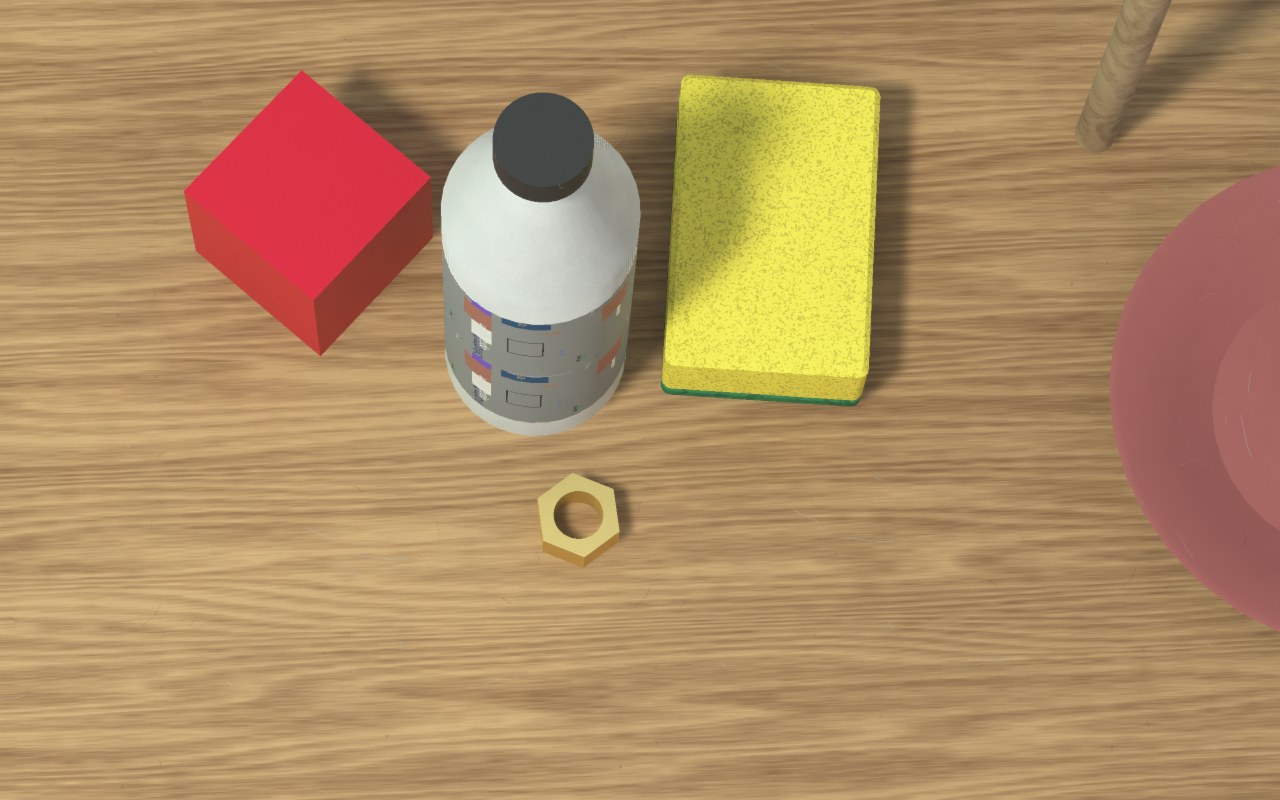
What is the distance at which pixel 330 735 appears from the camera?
4.303 ft

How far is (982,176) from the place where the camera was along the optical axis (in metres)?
1.38

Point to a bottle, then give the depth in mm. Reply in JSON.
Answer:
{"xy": [538, 268], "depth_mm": 1206}

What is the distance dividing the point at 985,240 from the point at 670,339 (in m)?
0.13

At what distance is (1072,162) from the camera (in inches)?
54.48

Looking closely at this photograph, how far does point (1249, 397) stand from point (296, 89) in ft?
1.12

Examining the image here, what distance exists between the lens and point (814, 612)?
1331 millimetres

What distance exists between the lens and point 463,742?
1.31m

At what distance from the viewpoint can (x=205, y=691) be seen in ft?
4.31

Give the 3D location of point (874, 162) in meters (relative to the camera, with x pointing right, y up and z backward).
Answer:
(0.080, 0.081, -1.345)

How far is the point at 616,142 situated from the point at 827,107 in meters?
0.08

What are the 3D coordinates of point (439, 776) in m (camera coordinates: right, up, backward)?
(-0.066, -0.124, -1.309)

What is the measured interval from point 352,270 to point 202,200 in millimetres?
54

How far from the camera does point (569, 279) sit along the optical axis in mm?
1211

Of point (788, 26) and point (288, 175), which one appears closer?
point (288, 175)

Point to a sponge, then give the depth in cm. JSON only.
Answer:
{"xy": [771, 241], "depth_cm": 133.4}

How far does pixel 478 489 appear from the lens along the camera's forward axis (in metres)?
1.34
